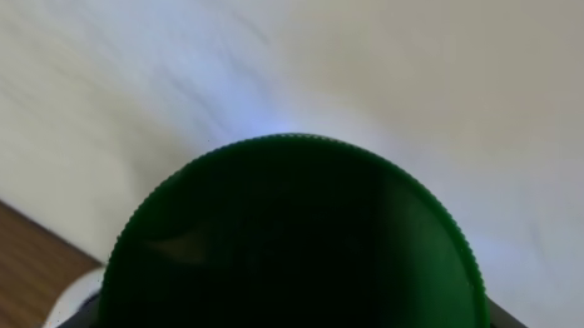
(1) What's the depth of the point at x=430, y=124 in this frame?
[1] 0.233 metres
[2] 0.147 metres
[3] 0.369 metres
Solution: [2]
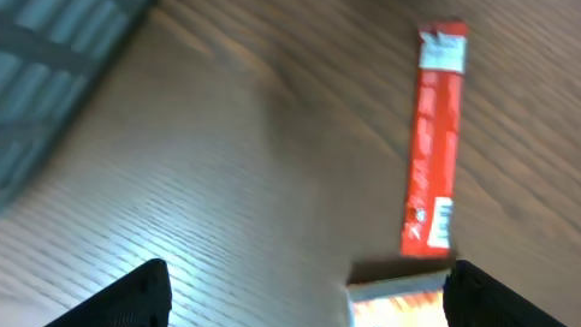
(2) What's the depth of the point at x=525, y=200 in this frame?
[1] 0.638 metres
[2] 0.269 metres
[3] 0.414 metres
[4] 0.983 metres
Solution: [2]
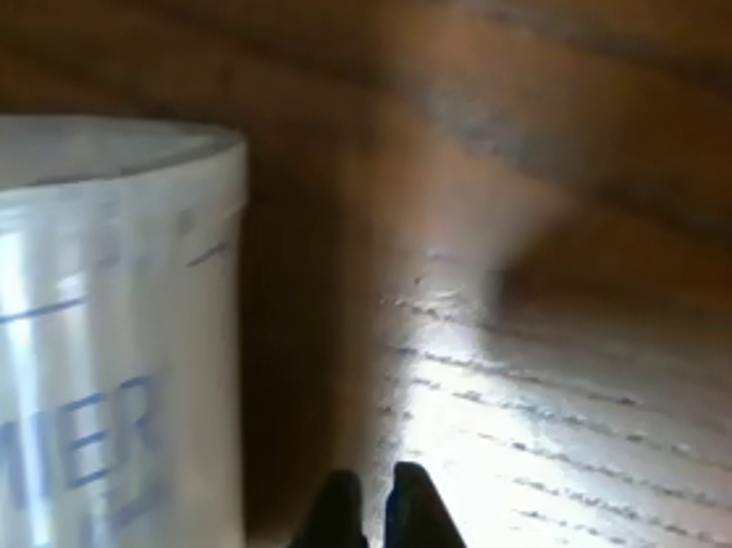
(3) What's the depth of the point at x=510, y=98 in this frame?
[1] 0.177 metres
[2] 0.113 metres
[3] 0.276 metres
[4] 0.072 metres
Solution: [2]
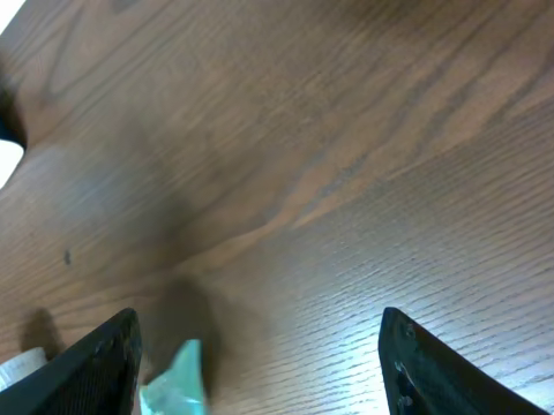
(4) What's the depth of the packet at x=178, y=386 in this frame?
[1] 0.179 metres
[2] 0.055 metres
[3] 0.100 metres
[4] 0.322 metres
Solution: [4]
